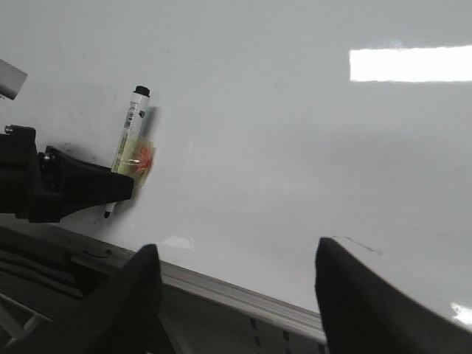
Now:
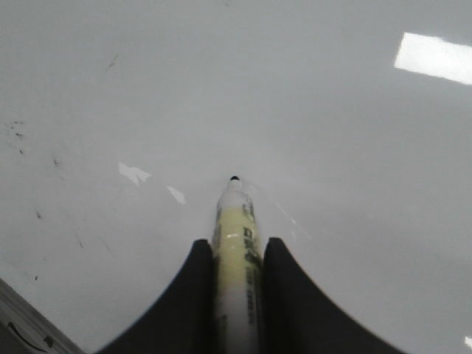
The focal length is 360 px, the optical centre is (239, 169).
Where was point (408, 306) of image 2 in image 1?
[277, 164]
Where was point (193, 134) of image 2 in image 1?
[164, 119]
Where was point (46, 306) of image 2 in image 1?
[103, 236]
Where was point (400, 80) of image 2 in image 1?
[253, 65]
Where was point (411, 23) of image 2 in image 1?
[252, 38]
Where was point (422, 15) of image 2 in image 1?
[256, 34]
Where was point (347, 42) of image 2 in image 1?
[227, 54]
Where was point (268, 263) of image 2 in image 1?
on the gripper
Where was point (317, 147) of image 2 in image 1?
[224, 106]
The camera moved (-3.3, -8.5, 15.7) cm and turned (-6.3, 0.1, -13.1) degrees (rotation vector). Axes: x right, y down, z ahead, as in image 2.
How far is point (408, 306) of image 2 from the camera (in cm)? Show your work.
Same point in image 1: (277, 164)
Lens distortion: small
With the camera's turn undone = (277, 164) rotated by (6.3, -0.1, 13.1) degrees = (281, 133)
Shift in y = 133 − 306 = -173 px
Pixels from centre = 133 − 169 = -36 px
Depth = (focal length × move down − pixels from centre × move ahead) / shift = (360 × (-8.5) − (-36) × 15.7) / (-173) = (-3060 − (-565.2)) / (-173) = -2494.8 / (-173) = 14.4 cm
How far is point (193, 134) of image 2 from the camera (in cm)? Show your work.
Same point in image 1: (164, 119)
Lens distortion: small
With the camera's turn undone = (164, 119) rotated by (6.3, -0.1, 13.1) degrees = (180, 62)
Shift in y = 62 − 134 = -72 px
Pixels from centre = 62 − 169 = -107 px
Depth = (focal length × move down − pixels from centre × move ahead) / shift = (360 × (-8.5) − (-107) × 15.7) / (-72) = (-3060 − (-1679.9)) / (-72) = -1380.1 / (-72) = 19.2 cm
